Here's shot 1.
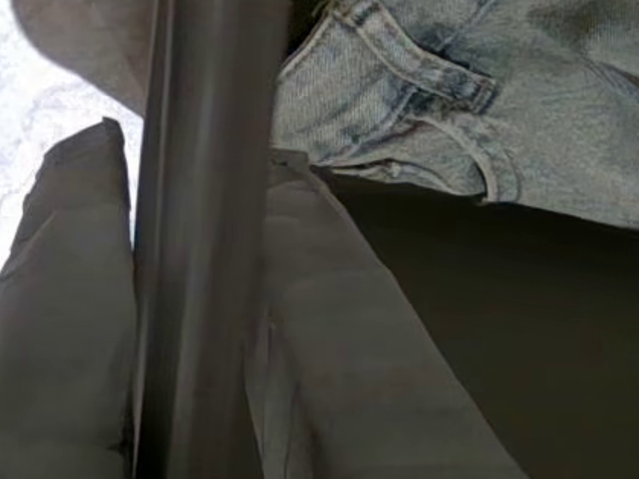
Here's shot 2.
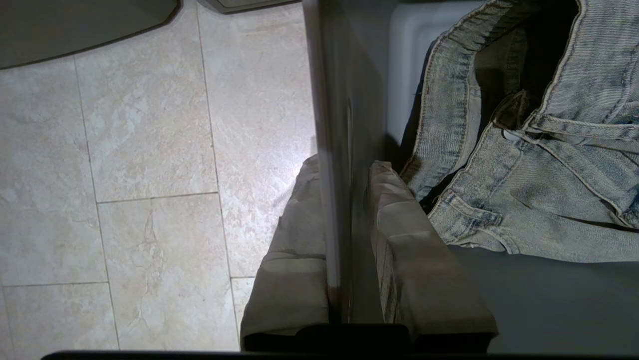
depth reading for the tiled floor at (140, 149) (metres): 0.79
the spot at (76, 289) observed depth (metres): 0.87
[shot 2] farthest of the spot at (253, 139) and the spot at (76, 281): spot at (76, 281)
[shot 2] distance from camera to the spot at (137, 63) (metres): 0.77
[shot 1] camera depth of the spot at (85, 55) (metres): 0.37
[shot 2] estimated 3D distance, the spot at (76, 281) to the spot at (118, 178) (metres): 0.32
